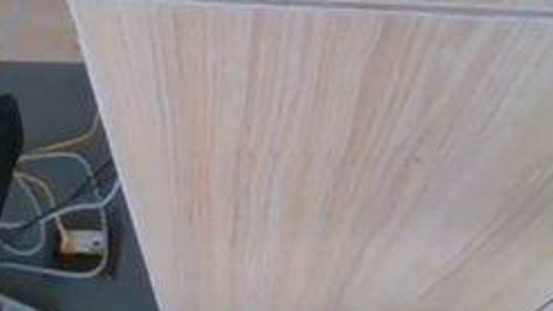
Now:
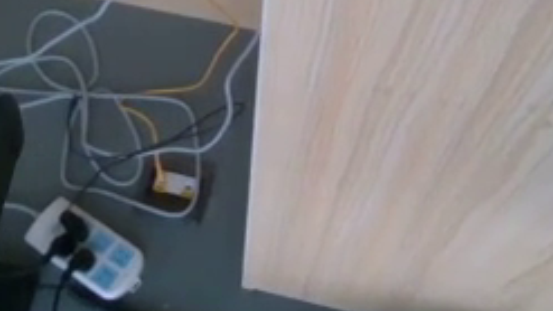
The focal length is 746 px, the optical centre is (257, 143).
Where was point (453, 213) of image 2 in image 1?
[352, 246]
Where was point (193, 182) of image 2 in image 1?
[101, 236]
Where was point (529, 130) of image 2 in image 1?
[402, 167]
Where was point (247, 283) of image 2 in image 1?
out of view
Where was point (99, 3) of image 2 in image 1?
out of view
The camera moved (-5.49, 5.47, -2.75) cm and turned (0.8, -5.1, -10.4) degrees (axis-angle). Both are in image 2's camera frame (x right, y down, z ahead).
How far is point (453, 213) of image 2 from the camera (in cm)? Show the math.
In image 1: (352, 246)
Lens distortion: small
Corrected for the turn = (352, 246) rotated by (-0.8, 5.1, 10.4) degrees = (399, 280)
Shift in y = 280 − 213 = 67 px
Pixels from centre = 280 − 143 = 137 px
Depth = (focal length × move down − pixels from centre × move ahead) / shift = (746 × 5.47 − 137 × (-2.75)) / 67 = (4080.62 − (-376.75)) / 67 = 4457.37 / 67 = 66.5 cm
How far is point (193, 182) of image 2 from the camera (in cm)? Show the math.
In image 1: (101, 236)
Lens distortion: small
Corrected for the turn = (101, 236) rotated by (-0.8, 5.1, 10.4) degrees = (154, 222)
Shift in y = 222 − 182 = 40 px
Pixels from centre = 222 − 143 = 79 px
Depth = (focal length × move down − pixels from centre × move ahead) / shift = (746 × 5.47 − 79 × (-2.75)) / 40 = (4080.62 − (-217.25)) / 40 = 4297.87 / 40 = 107.4 cm
